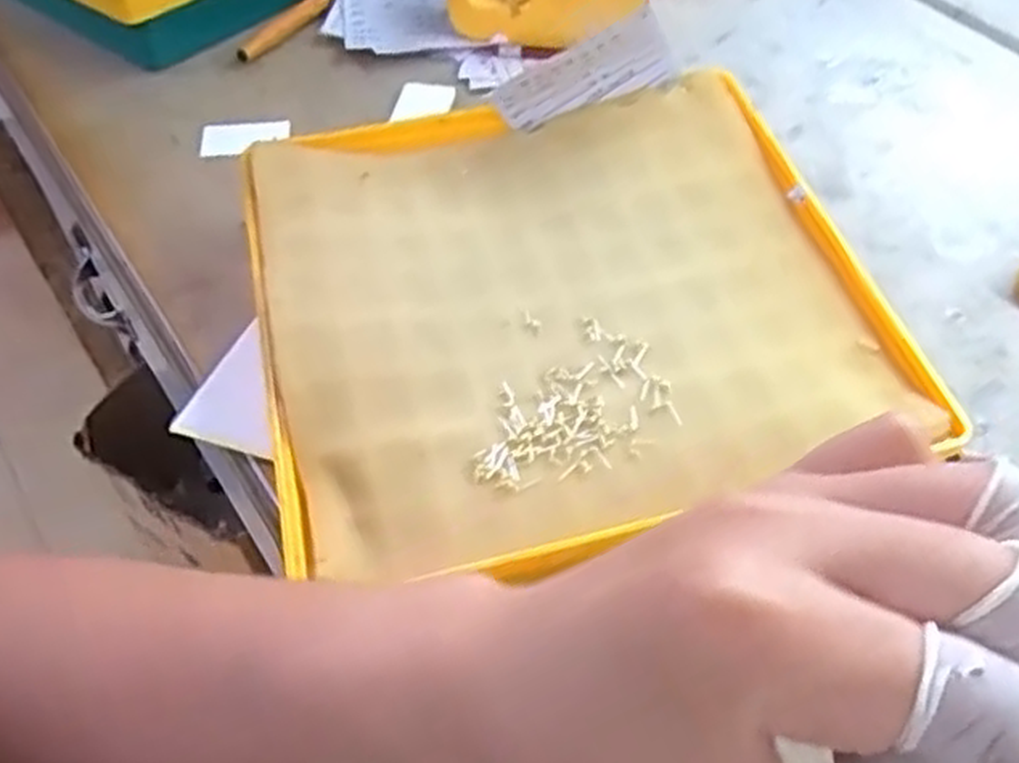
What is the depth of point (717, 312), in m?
0.42
